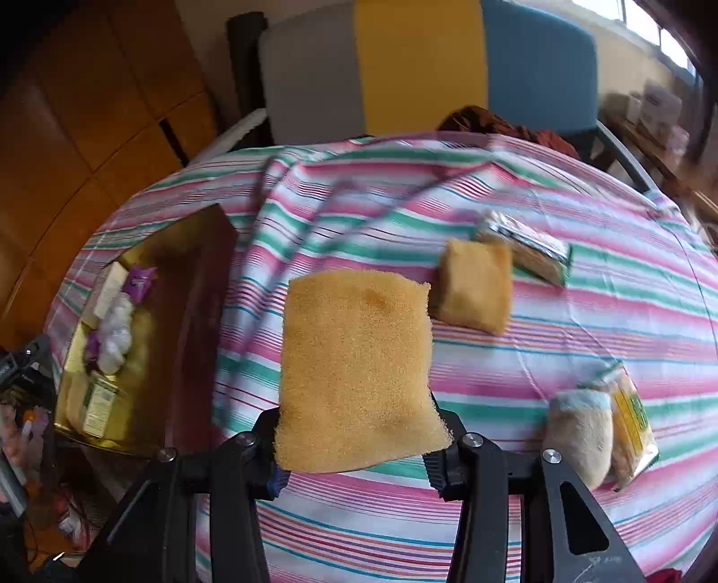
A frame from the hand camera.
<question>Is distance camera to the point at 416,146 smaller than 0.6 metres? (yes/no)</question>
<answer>yes</answer>
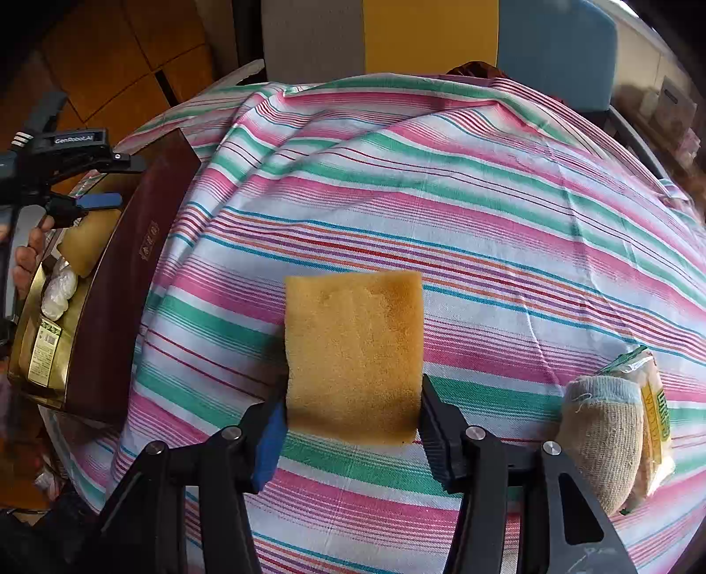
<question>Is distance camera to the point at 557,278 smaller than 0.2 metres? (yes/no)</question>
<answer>yes</answer>
